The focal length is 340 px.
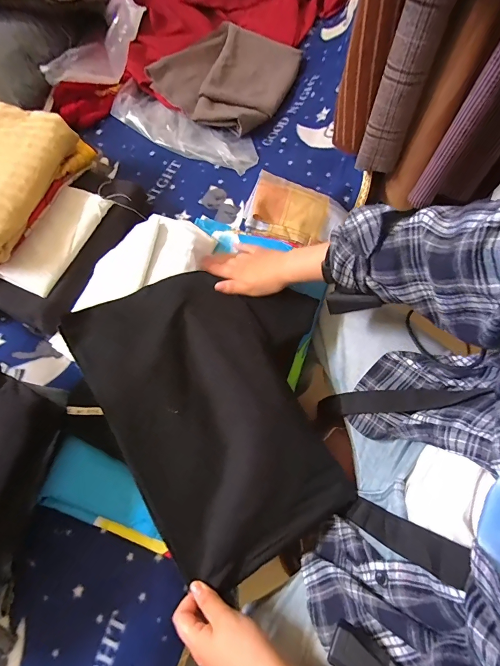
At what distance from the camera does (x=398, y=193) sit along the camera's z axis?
63.0 centimetres

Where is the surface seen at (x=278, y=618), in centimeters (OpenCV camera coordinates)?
(3.3, 33.3, 39.7)

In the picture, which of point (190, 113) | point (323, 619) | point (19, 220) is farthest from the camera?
point (190, 113)

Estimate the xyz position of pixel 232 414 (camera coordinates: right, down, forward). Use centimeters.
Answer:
(-2.3, 10.7, 44.5)

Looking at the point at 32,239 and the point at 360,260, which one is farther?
the point at 32,239

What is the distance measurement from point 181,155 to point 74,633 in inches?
29.99

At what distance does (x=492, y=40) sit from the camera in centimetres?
40.3

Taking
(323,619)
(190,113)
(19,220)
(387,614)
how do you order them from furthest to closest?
1. (190,113)
2. (19,220)
3. (323,619)
4. (387,614)

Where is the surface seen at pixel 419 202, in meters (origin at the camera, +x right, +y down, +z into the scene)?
(0.297, -0.228, 0.596)

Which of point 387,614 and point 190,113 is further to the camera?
point 190,113

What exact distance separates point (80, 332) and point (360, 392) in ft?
1.279

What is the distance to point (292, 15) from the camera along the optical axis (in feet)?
2.714

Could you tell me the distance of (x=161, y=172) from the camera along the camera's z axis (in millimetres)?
671

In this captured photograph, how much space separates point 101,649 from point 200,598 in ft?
0.437

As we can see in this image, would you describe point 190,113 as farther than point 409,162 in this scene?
Yes

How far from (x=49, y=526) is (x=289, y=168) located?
0.700 metres

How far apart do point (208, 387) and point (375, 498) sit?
0.242 metres

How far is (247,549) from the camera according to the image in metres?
0.411

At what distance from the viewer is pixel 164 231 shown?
564 mm

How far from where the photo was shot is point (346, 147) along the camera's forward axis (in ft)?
1.965

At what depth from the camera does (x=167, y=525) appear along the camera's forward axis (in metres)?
0.401

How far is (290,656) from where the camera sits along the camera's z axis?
36.0cm

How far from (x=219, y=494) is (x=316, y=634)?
17.2 centimetres
